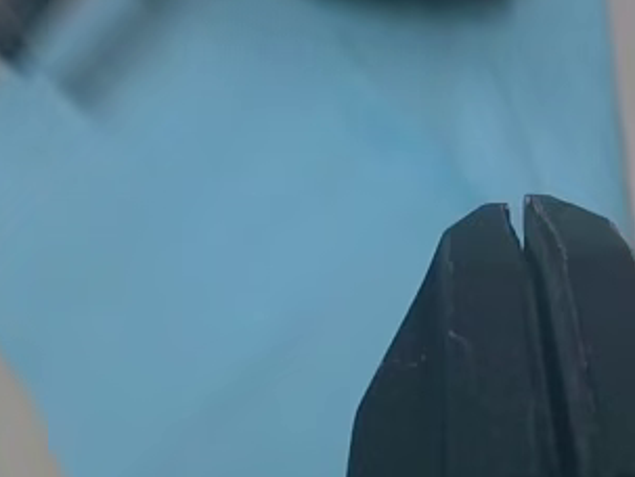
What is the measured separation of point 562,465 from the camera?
61mm

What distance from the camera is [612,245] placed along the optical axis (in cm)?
7.4

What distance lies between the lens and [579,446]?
0.195ft

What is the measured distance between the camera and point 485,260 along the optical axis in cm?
7.7

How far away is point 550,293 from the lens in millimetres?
71

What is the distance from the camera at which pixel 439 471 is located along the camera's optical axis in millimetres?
61

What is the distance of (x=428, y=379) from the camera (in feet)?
0.220

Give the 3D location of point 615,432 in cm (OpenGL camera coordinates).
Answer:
(2.2, -1.4, -5.9)

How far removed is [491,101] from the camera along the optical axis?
5.31 inches

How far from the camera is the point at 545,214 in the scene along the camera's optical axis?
81 mm
